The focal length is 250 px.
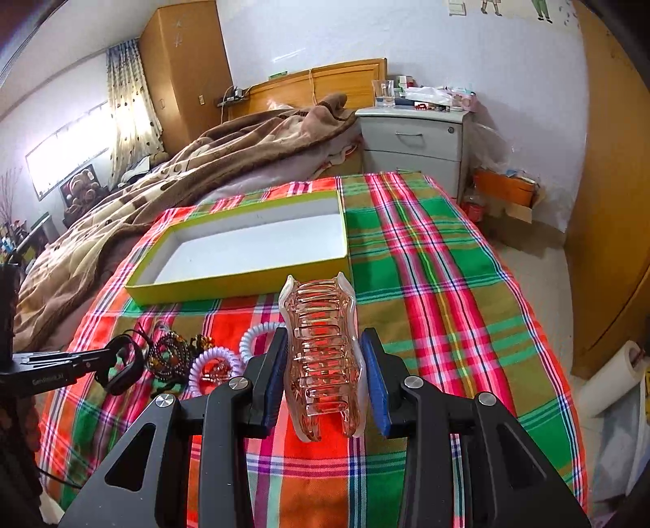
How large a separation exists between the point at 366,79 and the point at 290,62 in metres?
0.699

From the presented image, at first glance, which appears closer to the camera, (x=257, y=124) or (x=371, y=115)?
(x=371, y=115)

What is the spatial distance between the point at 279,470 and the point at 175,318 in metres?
0.187

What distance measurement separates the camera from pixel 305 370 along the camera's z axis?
10.0 centimetres

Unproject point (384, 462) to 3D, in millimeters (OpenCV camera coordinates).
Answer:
(37, 114, 116)

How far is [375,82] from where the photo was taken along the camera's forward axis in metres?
0.736

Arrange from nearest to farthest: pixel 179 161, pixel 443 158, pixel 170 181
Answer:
pixel 443 158, pixel 170 181, pixel 179 161

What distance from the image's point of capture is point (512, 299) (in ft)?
0.599

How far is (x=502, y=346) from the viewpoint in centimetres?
15.6

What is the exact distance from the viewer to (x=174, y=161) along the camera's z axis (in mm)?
1150

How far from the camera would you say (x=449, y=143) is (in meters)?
0.678

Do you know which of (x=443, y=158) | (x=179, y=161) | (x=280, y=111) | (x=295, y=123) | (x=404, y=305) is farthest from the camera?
(x=280, y=111)

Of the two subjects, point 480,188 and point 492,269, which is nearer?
point 492,269

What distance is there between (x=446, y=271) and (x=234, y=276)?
0.205m

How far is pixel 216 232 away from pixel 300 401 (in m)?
0.326

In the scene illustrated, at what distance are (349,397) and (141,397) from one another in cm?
20.3

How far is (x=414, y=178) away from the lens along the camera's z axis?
0.401 m

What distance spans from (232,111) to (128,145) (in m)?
1.185

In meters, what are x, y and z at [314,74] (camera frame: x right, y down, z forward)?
(-0.052, -1.177, 1.142)

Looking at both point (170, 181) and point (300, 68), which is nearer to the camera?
point (170, 181)

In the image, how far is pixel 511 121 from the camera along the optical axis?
75.0 cm

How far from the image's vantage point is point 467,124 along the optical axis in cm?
67.7

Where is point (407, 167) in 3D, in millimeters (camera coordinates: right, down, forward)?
(312, -388, 832)
